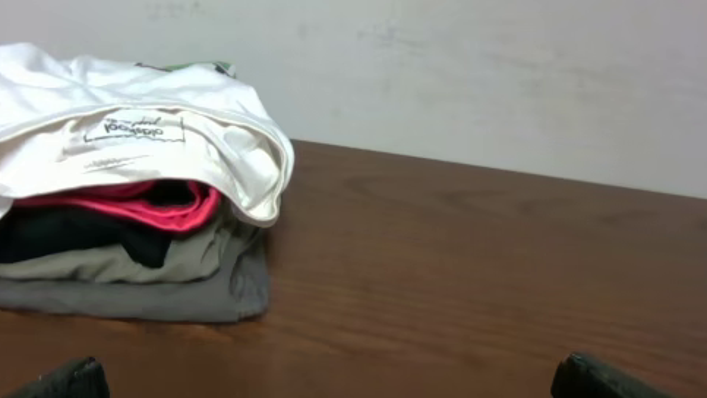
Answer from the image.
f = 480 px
If the robot turns its camera a little to the right, does the white garment near [44, 125] move toward the middle of the view?

No.

After turning this image 90 degrees to the right, is the black garment near [38, 231] in the top or bottom half?

Top.

Sweeping your eyes across from the right edge, would the white garment near [44, 125] be seen before or after the midpoint?

After.

